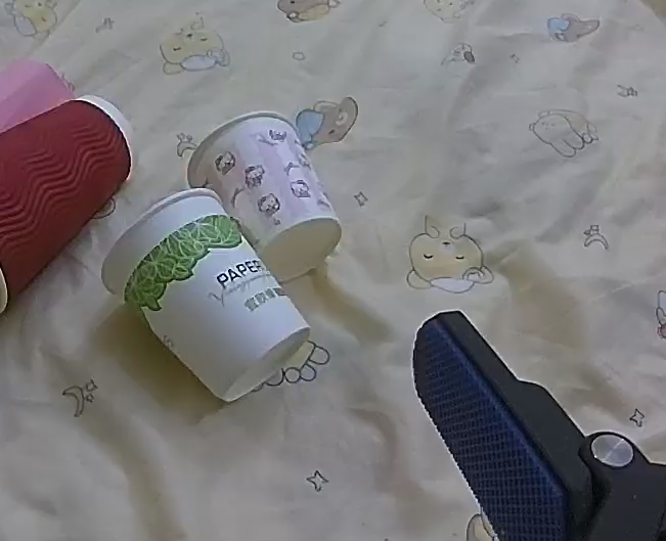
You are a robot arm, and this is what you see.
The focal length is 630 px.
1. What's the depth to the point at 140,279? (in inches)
10.6 in
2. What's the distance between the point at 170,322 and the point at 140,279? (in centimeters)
2.3 cm
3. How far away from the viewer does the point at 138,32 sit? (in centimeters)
47.7 cm
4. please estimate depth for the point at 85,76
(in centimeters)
43.5 cm
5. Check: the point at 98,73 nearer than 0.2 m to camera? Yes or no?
no
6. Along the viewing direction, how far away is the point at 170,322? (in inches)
10.5 in
